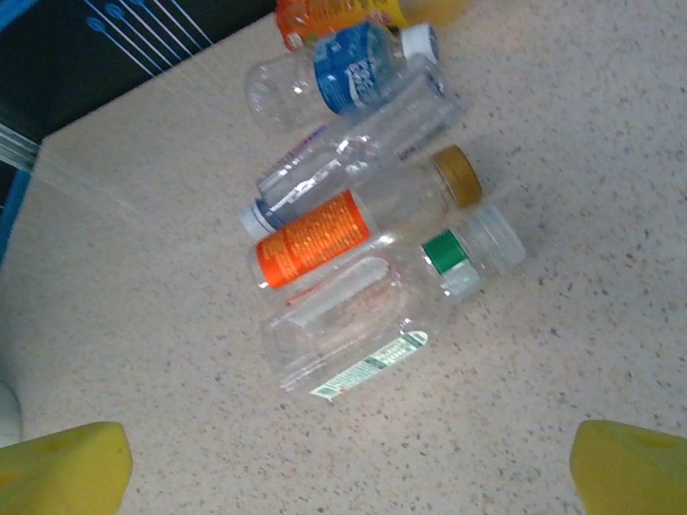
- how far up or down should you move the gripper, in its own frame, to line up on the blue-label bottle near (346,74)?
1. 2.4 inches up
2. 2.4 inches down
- 1.
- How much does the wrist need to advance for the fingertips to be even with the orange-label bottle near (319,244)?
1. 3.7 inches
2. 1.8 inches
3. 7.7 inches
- 3.
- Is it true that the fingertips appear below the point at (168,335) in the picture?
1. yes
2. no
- 1.
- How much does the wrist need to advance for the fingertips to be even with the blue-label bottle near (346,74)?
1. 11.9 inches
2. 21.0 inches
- 1.
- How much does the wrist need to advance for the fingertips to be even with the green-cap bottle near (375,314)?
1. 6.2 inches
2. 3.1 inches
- 1.
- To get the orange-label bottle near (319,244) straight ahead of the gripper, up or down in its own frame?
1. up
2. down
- 2.
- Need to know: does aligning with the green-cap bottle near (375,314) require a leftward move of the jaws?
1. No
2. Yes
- 1.
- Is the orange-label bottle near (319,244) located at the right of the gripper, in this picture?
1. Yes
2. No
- 2.
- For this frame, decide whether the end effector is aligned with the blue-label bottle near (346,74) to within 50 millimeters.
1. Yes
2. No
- 2.
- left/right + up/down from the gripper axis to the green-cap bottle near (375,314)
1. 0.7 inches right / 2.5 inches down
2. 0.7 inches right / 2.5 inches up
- 1.
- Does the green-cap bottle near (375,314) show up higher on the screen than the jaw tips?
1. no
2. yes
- 2.
